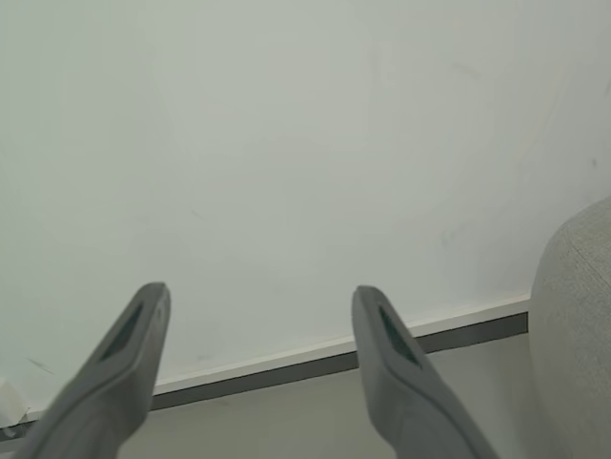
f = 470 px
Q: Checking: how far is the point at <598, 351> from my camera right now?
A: 346 mm.
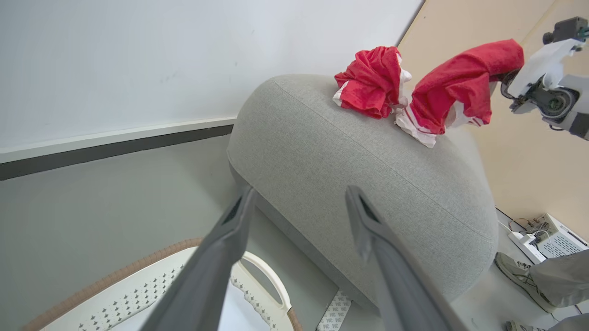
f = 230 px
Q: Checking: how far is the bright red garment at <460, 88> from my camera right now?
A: 347 mm.
